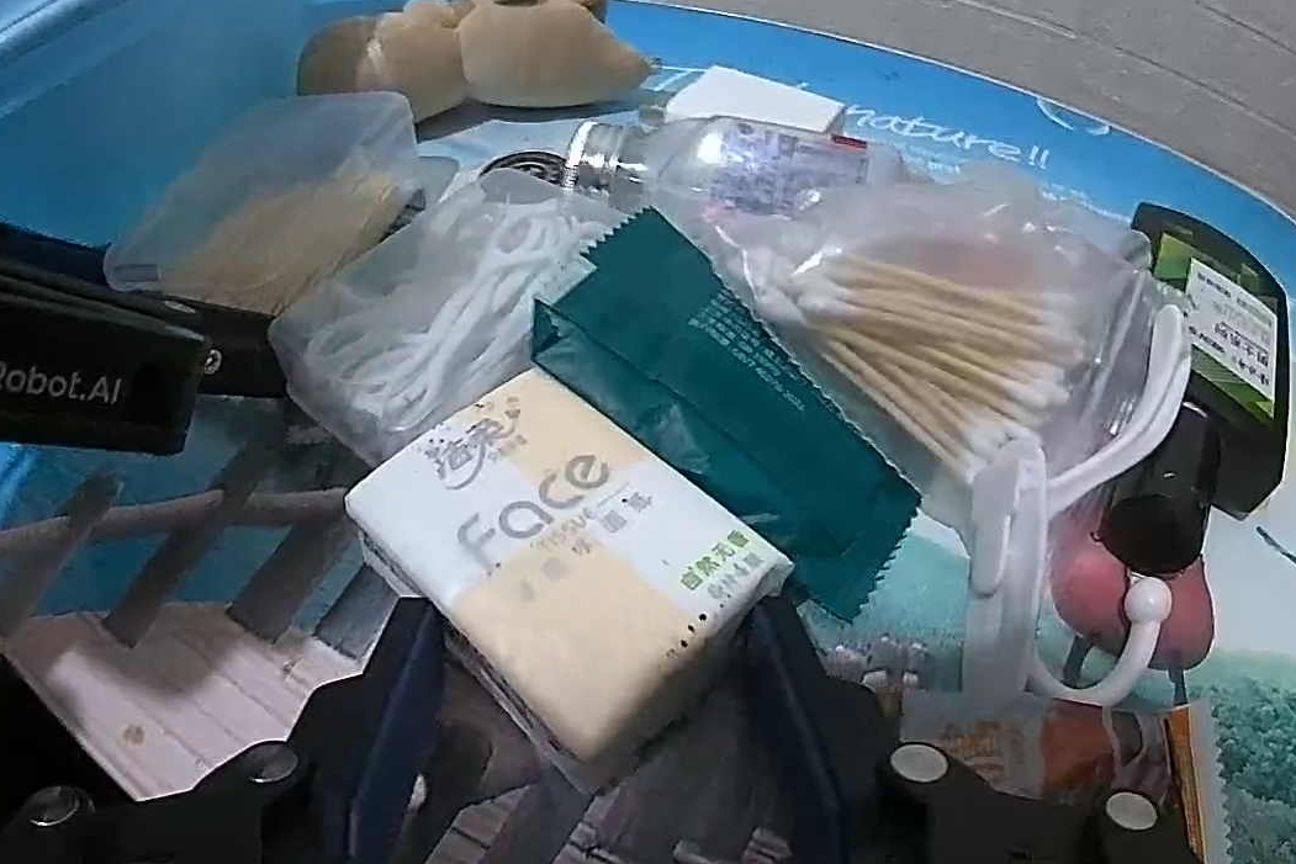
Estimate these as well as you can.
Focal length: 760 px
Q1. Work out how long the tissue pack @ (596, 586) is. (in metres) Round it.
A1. Looks like 0.06 metres.

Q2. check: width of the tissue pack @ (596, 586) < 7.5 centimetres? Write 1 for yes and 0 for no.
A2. 1

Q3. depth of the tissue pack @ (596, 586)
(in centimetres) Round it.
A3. Looks like 11 centimetres.

